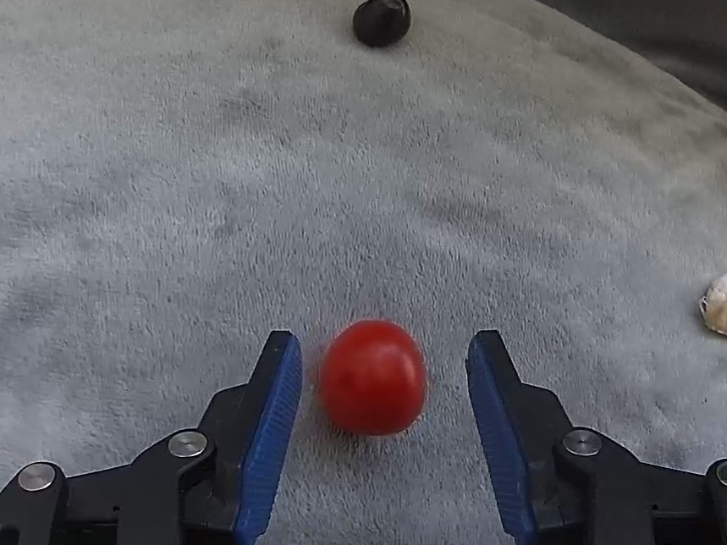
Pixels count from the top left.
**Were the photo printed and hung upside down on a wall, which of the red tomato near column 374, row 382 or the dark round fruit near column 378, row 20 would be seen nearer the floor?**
the dark round fruit

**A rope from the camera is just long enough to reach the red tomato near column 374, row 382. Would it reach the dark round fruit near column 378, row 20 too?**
no

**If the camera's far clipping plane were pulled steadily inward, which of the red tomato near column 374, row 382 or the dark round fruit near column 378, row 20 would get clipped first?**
the dark round fruit

